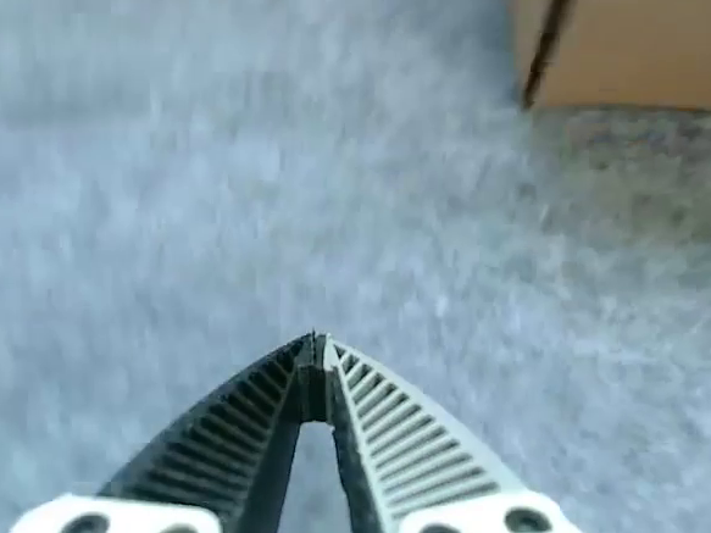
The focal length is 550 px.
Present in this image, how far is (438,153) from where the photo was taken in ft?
0.51

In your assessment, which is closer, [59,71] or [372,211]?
[372,211]

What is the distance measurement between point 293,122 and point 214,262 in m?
0.05

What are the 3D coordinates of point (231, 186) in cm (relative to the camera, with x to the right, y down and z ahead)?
(-3.6, -2.3, 15.7)

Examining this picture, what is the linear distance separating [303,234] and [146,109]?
0.221ft

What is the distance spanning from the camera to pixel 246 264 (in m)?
0.15

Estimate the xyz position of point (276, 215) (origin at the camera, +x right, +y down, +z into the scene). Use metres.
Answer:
(-0.022, -0.014, 0.152)

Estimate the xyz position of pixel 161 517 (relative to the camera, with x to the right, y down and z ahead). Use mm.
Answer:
(-25, 33, 72)

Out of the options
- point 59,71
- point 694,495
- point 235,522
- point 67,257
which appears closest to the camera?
point 235,522

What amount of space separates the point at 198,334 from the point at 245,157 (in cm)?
5.3

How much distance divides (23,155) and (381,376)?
0.450 ft

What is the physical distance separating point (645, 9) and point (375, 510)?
0.374 ft

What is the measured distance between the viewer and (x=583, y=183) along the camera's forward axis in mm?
147

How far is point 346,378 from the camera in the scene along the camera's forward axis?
104mm

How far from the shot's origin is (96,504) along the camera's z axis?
0.07m

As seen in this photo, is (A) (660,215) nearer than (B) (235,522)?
No

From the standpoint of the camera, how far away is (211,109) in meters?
0.17

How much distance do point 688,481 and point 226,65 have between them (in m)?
0.17

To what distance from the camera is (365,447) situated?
0.09m

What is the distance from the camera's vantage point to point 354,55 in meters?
0.17

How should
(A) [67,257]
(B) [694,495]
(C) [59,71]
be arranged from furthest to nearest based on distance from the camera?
(C) [59,71] > (A) [67,257] > (B) [694,495]

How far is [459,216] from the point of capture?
0.15m

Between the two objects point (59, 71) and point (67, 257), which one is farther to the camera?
point (59, 71)
